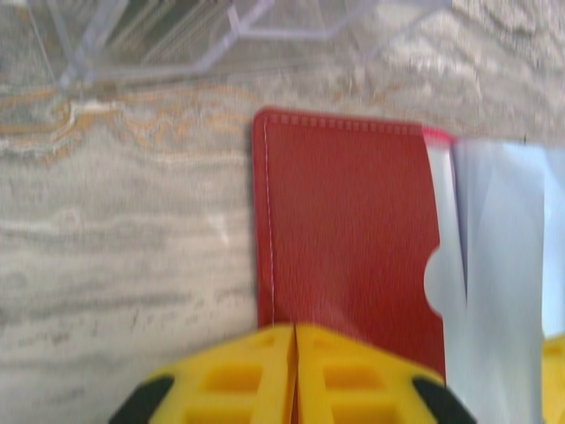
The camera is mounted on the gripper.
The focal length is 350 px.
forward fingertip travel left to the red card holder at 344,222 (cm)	2.3
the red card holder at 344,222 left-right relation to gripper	right
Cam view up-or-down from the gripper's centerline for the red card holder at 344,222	up
